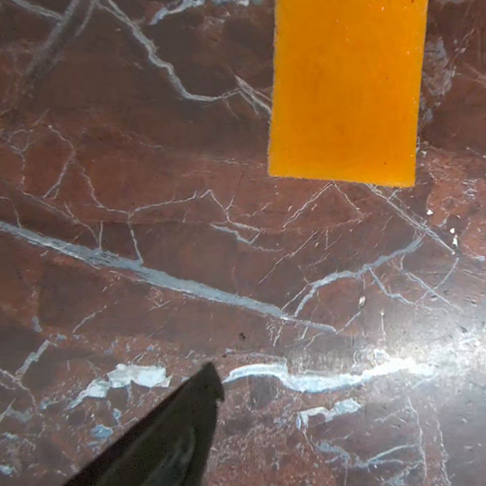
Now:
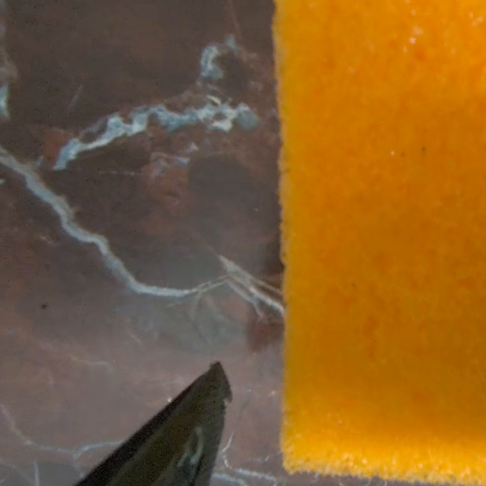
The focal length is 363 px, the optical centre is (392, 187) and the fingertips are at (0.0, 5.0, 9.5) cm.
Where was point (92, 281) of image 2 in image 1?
[160, 91]
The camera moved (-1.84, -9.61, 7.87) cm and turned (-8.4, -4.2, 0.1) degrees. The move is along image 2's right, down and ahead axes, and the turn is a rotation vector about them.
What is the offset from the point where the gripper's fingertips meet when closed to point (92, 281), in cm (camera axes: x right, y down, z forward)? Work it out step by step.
Same point in image 1: (160, 91)
Lens distortion: small
Without the rotation = (160, 91) rotated by (8.4, 4.2, -0.1) degrees = (185, 37)
Shift in y = 37 − 281 = -244 px
Pixels from centre = 37 − 187 = -150 px
Depth = (focal length × move down − pixels from centre × move ahead) ÷ shift = (363 × (-9.61) − (-150) × 7.87) ÷ (-244) = (-3488.43 − (-1180.5)) ÷ (-244) = -2307.93 ÷ (-244) = 9.5 cm
Right of the camera ≈ -7.9 cm
Down from the camera ≈ 2.3 cm
From the fingertips = (right, down, depth) − fingertips = (-7.9, 2.3, 9.5) − (0.0, 5.0, 9.5) = (-7.9, -2.7, 0.0) cm
Would the fingertips close on that exact spot? no
